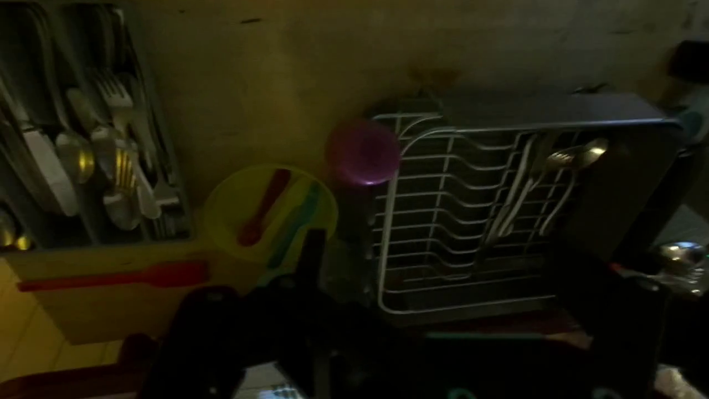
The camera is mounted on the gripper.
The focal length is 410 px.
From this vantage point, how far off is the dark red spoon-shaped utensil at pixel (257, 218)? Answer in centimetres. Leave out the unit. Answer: 58.5
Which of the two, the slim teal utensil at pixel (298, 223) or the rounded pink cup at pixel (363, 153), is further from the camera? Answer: slim teal utensil
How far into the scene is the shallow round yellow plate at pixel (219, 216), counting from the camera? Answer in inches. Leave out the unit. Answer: 22.6
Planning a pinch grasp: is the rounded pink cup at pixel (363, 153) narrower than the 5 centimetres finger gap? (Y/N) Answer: N
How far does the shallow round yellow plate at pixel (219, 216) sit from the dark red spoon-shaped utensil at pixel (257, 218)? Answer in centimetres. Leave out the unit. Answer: 5.3
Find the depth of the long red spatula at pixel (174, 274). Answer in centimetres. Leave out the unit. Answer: 63.0
